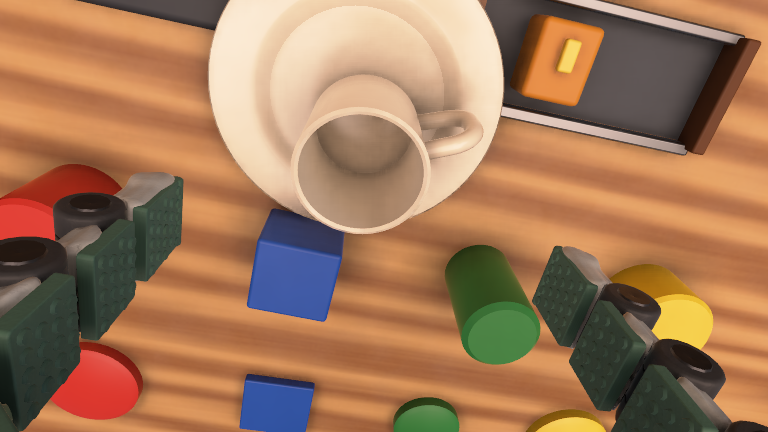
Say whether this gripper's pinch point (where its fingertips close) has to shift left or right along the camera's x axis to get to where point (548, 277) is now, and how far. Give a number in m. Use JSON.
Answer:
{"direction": "right", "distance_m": 0.057}

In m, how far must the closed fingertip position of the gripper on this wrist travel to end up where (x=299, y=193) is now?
0.133

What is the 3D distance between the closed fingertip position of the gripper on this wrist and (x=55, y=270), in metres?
0.084

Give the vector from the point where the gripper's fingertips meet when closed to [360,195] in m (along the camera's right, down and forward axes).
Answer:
(-0.012, -0.023, 0.172)

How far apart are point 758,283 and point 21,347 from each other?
0.521 m

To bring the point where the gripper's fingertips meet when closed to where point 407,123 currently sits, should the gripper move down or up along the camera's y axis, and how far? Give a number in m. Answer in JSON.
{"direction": "up", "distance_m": 0.059}

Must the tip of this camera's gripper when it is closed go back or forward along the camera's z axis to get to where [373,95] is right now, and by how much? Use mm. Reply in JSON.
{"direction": "forward", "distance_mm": 121}

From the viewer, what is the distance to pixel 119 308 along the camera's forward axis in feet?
0.365

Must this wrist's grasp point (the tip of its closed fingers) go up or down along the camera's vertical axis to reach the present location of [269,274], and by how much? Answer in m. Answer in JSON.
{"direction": "down", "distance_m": 0.033}

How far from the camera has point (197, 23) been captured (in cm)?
30.6

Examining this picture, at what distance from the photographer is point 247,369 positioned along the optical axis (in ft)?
1.449

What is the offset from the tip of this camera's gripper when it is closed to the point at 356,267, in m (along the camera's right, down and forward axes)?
(-0.019, 0.035, 0.248)

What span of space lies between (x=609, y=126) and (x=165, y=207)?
1.049 ft

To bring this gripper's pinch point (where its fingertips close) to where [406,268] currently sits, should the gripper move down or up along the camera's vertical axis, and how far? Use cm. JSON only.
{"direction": "down", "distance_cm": 3.6}

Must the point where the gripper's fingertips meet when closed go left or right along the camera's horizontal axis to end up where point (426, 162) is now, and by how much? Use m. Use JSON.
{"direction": "right", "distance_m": 0.028}

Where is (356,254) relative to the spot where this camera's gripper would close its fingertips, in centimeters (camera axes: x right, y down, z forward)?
(-1.9, 2.3, 24.3)

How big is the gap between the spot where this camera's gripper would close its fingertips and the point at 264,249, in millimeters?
193

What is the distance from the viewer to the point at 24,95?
0.329 meters

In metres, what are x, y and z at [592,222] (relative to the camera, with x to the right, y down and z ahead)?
(0.171, 0.005, 0.386)

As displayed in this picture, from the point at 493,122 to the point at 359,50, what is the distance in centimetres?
10.4
